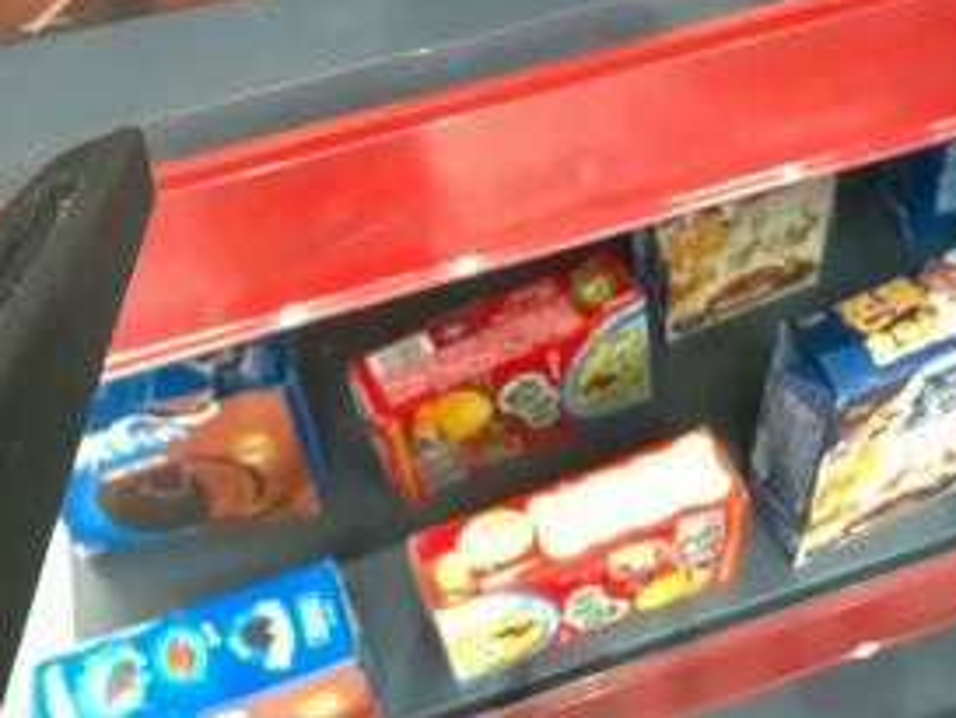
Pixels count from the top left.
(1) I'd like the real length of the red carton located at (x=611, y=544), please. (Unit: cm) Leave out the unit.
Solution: 16.3
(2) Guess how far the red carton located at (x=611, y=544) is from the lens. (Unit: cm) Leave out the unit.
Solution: 54.7
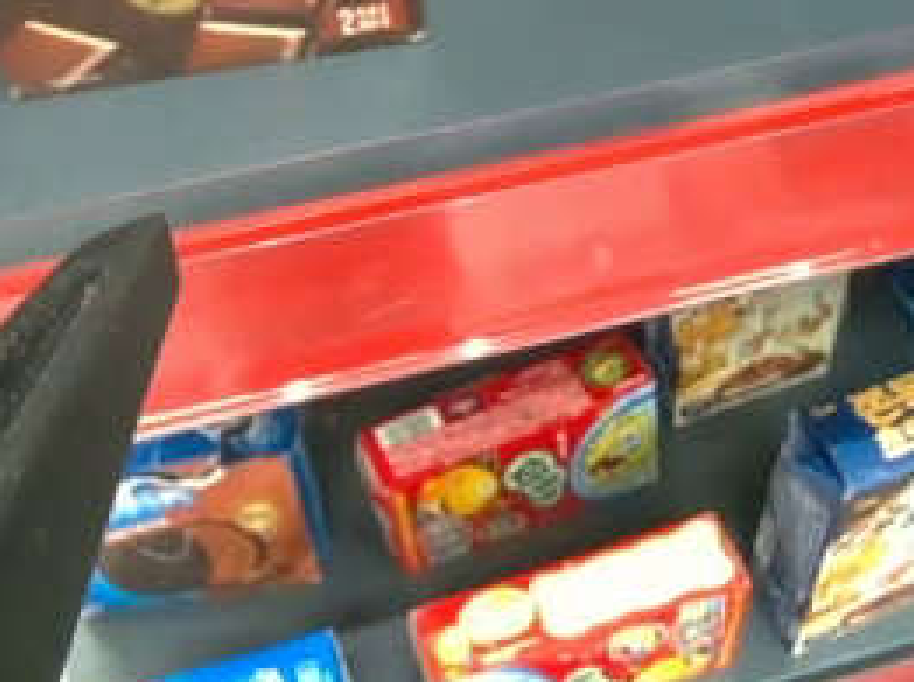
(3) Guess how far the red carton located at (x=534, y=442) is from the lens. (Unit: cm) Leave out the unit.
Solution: 60.1
